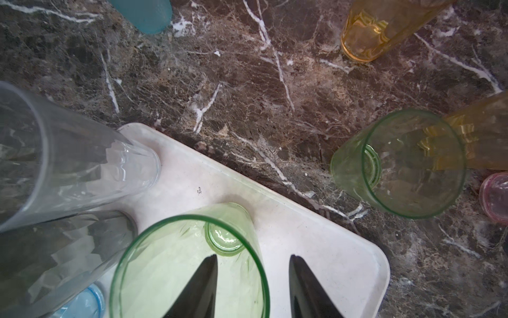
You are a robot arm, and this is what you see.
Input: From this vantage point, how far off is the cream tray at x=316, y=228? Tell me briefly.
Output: That's 22.8 centimetres.
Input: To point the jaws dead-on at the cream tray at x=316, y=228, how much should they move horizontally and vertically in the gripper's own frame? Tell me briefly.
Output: Move 8.2 centimetres to the right and 8.3 centimetres down.
